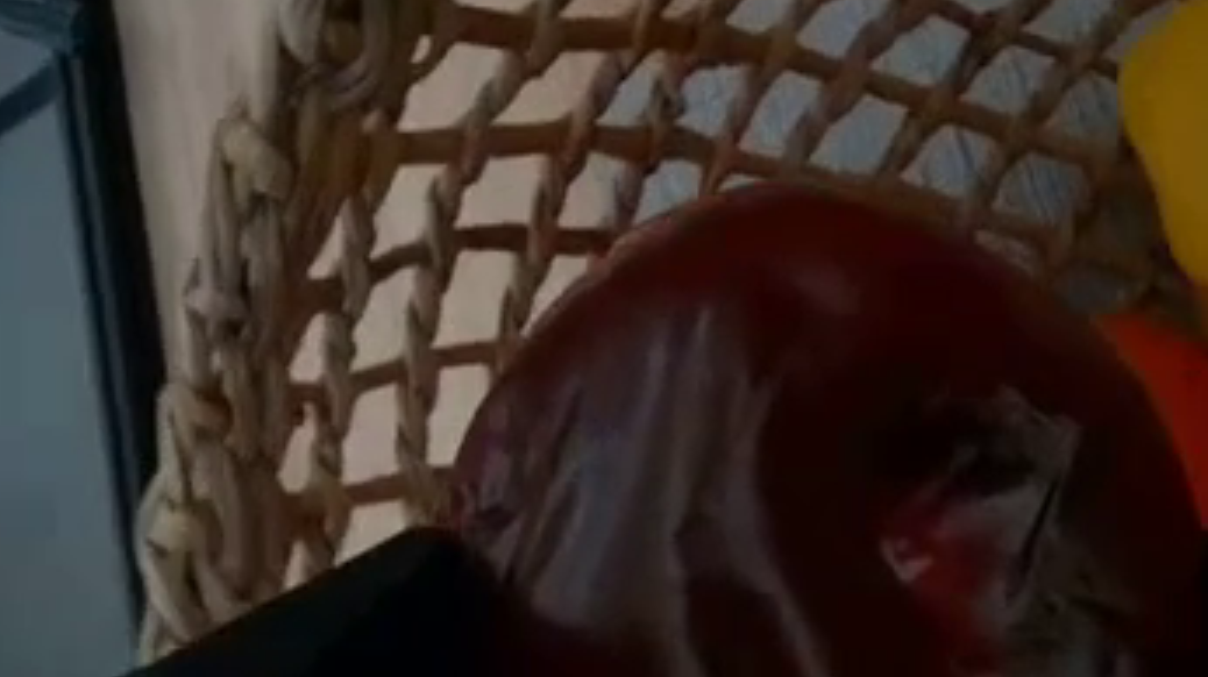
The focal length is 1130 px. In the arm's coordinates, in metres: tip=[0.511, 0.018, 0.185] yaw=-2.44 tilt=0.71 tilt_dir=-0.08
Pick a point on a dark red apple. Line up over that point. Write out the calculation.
Dark red apple: at (815, 594)
Where the gripper would land: (839, 591)
Offset right in the picture ≈ 0.010 m (as if seen from straight overhead; perspective puts the point's pixel left of the landing spot)
Offset up in the picture ≈ 0.001 m
Picture right, in the arm's axes = (cos(yaw), sin(yaw)) = (cos(-2.44), sin(-2.44)) = (-0.764, -0.645)
Picture up, in the arm's axes = (-sin(yaw), cos(yaw)) = (0.645, -0.764)
Move = offset right × picture right + offset up × picture up = 0.010 × (-0.764, -0.645) + 0.001 × (0.645, -0.764) = (-0.007, -0.007) m
Target = tip + move = (0.511, 0.018) + (-0.007, -0.007) = (0.504, 0.011) m
Distance to move = √((-0.007)² + (-0.007)²) = 0.010 m
Lined up already (within 0.02 m)? 0.010 < 0.02, so yes
